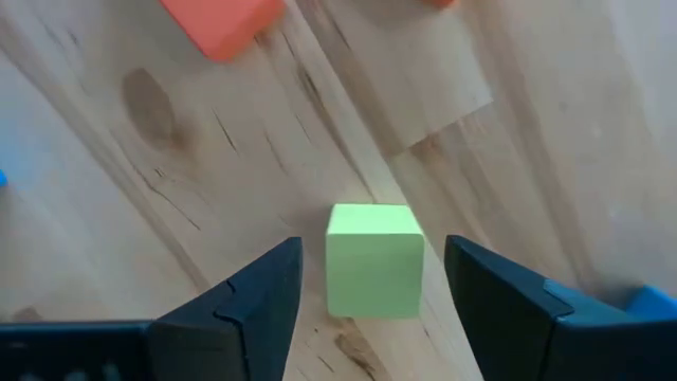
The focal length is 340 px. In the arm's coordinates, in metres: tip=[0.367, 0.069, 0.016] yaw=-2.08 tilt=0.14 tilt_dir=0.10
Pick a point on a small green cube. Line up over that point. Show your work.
Small green cube: pixel (372, 260)
Where the gripper would land: (378, 249)
Gap right in the image: about -0.002 m
Gap up in the image: about -0.001 m
Image right, in the arm's axes = (cos(yaw), sin(yaw)) = (cos(-2.08), sin(-2.08)) = (-0.487, -0.873)
Image up, in the arm's axes = (-sin(yaw), cos(yaw)) = (0.873, -0.487)
Move = gap right * image right + gap up * image up = -0.002 * (-0.487, -0.873) + (-0.001) * (0.873, -0.487) = (0.000, 0.002) m
Goal = tip + move = (0.367, 0.069) + (0.000, 0.002) = (0.367, 0.071) m
Length of the move = sqrt(0.000^2 + 0.002^2) = 0.002 m
Lined up before moving (within 0.02 m)? 0.002 < 0.02, so yes
